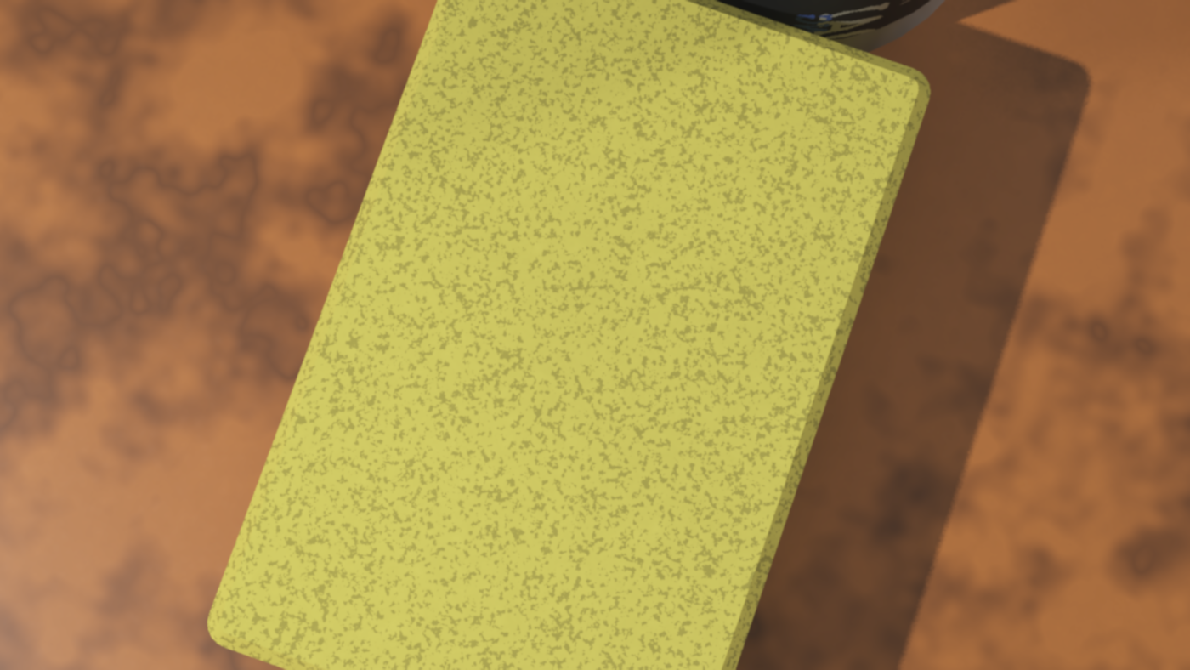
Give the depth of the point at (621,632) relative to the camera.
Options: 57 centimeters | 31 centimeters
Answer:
31 centimeters
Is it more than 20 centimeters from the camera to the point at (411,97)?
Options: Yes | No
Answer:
Yes
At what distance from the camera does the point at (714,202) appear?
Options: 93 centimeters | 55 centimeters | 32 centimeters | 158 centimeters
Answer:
32 centimeters
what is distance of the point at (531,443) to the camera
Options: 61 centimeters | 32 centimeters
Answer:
32 centimeters
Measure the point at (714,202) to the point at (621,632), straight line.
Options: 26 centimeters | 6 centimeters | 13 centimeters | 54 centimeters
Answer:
6 centimeters
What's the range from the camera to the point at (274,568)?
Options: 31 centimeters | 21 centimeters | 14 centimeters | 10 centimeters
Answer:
31 centimeters
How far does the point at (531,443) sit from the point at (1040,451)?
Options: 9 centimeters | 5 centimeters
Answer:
9 centimeters
